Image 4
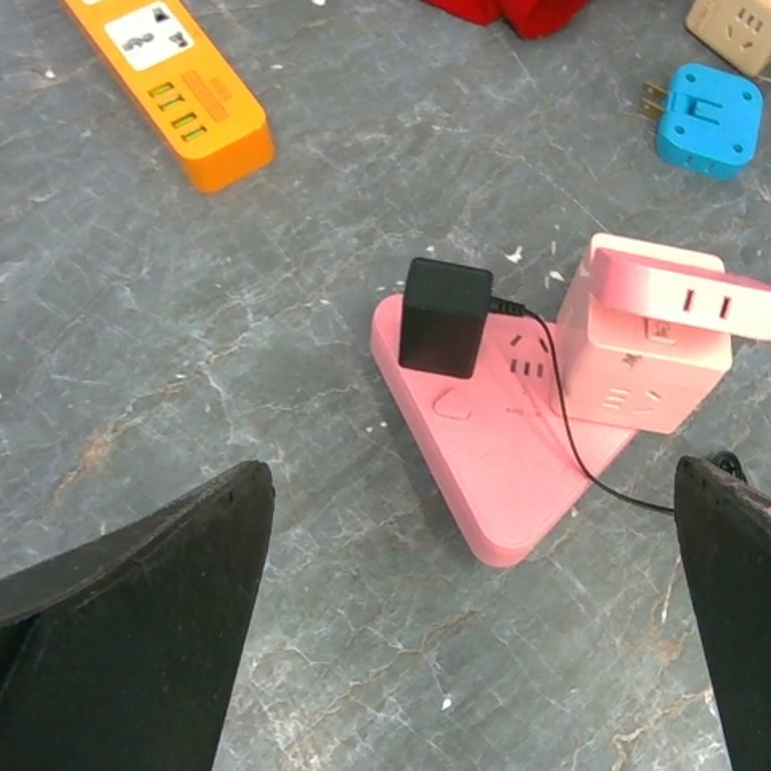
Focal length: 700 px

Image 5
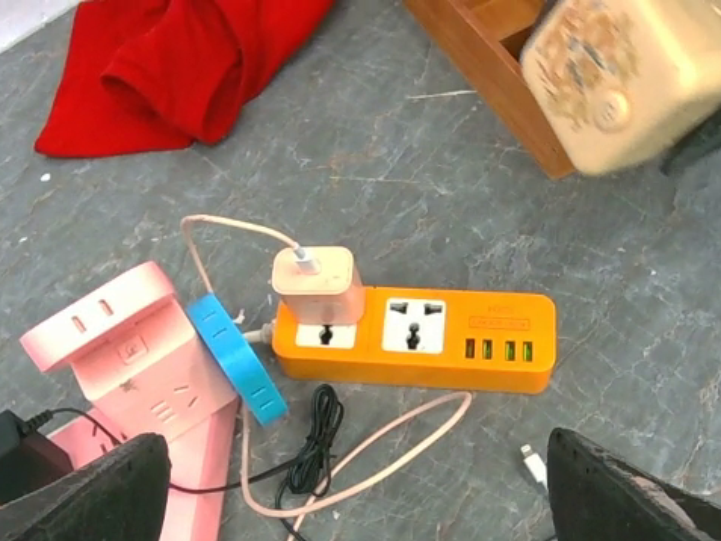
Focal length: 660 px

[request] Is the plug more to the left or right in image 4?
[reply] right
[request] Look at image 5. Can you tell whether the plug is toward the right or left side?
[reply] left
